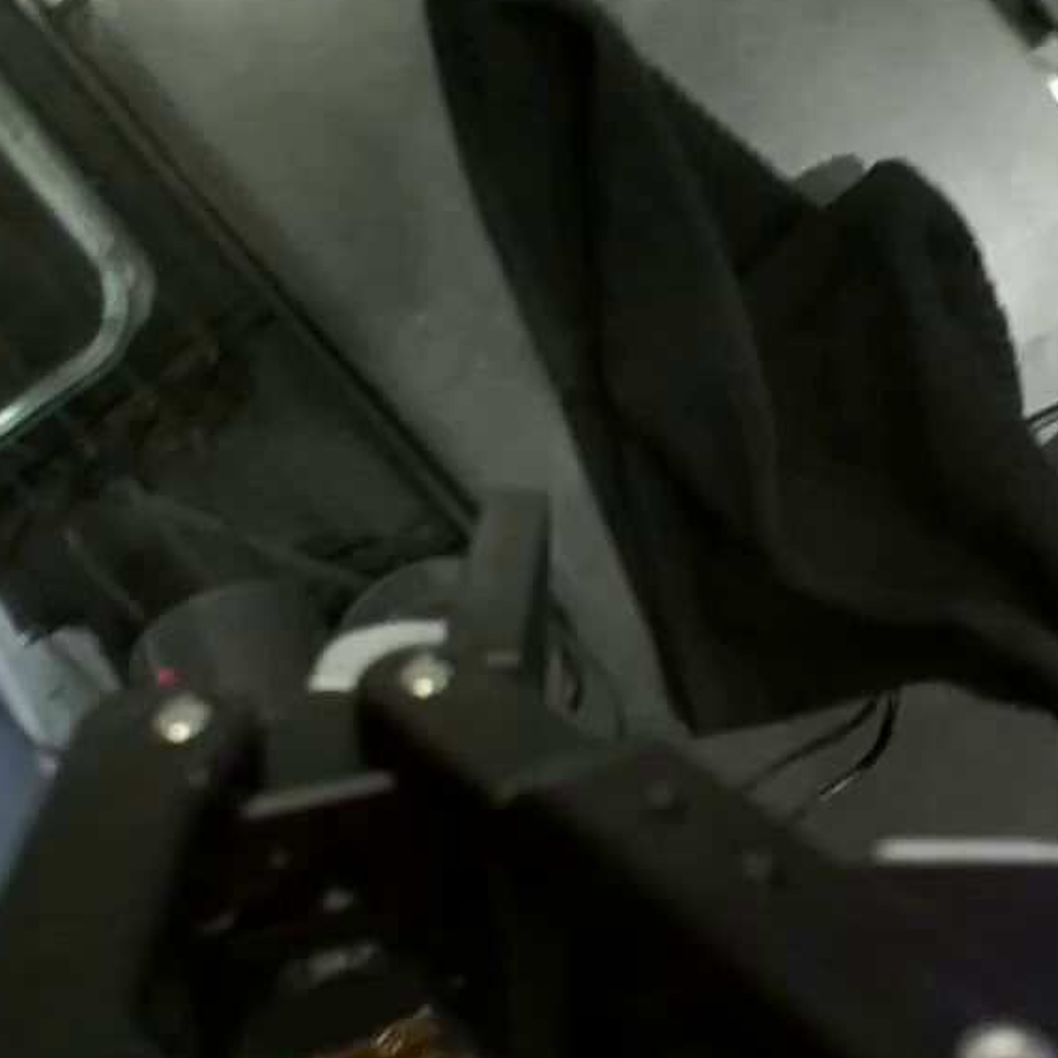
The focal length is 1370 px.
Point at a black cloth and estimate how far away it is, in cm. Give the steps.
Position in the image: (862, 548)
Edges: (617, 547), (998, 307)
Span in pixels = √((998 − 617)² + (547 − 307)²) = 450 px
Actual span ≈ 17.0 cm
Depth = focal length × actual span ÷ span in pixels = 1370 × 17.0 ÷ 450 = 51.8 cm
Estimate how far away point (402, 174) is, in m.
0.515
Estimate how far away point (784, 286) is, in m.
0.496
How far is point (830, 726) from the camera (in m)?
0.562
